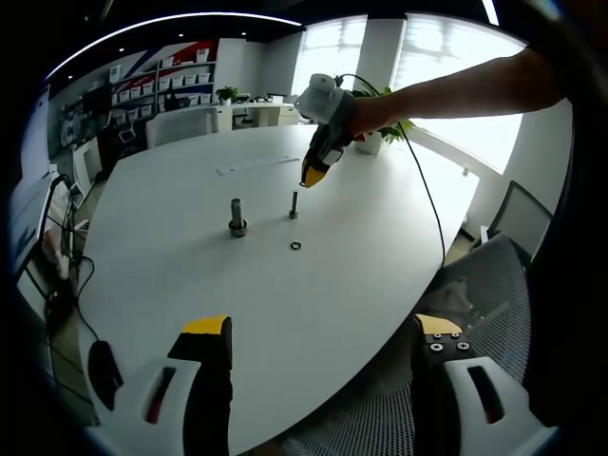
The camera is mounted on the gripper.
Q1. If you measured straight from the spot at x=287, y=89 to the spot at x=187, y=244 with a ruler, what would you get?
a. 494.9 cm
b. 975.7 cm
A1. a. 494.9 cm

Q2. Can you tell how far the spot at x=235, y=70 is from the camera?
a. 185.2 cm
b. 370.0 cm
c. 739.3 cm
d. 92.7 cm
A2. b. 370.0 cm

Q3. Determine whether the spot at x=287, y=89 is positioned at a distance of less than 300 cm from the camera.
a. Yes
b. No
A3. b. No

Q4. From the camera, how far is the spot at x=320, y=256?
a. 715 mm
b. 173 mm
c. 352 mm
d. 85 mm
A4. c. 352 mm

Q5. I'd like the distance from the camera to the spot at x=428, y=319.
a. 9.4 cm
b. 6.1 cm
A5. a. 9.4 cm

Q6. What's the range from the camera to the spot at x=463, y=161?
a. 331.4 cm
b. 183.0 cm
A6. b. 183.0 cm

